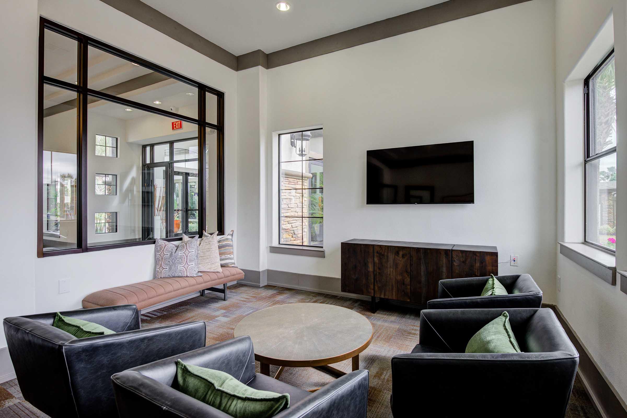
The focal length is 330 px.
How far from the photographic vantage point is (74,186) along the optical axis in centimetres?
320

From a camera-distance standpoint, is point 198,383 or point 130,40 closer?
point 198,383

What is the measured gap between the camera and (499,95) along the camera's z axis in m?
3.48

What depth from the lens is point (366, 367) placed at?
250cm

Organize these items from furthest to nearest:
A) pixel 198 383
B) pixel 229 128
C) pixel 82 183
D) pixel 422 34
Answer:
pixel 229 128 → pixel 422 34 → pixel 82 183 → pixel 198 383

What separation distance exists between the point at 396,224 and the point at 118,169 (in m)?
3.24

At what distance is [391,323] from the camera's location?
340 centimetres

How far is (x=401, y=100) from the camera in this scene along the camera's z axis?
3.98 meters

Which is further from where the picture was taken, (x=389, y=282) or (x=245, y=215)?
(x=245, y=215)

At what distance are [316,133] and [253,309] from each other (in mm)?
2515

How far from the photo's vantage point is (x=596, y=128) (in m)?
2.66

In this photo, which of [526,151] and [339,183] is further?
[339,183]

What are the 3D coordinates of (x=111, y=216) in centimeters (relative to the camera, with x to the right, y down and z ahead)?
(-217, 9, 354)

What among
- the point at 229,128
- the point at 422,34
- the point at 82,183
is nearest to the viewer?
the point at 82,183

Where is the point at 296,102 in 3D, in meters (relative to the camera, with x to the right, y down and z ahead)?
(-0.25, -1.54, 4.75)

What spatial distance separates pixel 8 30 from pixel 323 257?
12.3 feet

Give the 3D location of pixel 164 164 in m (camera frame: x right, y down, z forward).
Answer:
(-1.88, -0.56, 4.18)

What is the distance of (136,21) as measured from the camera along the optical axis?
366 centimetres

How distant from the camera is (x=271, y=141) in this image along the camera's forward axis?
16.3 ft

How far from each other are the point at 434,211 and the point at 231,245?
8.74 feet

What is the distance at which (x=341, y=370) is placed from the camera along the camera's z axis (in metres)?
2.44

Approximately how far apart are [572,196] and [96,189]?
4592 millimetres

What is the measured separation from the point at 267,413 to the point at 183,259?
324 cm
